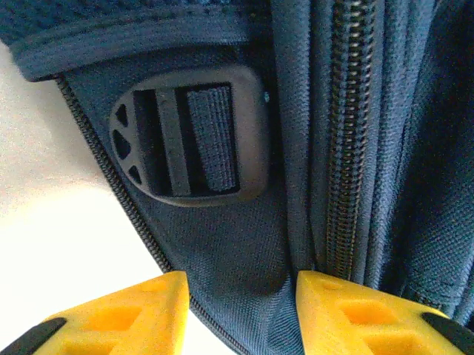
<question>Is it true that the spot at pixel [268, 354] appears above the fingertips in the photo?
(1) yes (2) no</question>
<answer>2</answer>
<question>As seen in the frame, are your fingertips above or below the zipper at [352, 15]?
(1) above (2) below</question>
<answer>2</answer>
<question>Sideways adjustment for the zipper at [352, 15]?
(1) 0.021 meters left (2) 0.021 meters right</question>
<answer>2</answer>
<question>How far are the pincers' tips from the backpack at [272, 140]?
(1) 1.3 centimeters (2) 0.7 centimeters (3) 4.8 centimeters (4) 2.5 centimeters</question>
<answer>3</answer>
